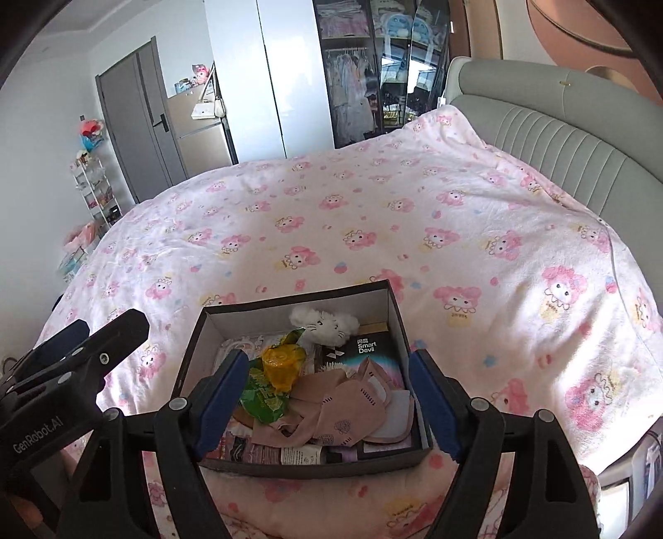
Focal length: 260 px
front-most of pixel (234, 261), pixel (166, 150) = pixel (234, 261)
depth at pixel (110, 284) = 0.609 m
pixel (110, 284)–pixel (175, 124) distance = 1.694 m
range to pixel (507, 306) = 0.348 m
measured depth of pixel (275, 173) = 0.990 m
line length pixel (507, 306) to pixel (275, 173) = 0.966 m
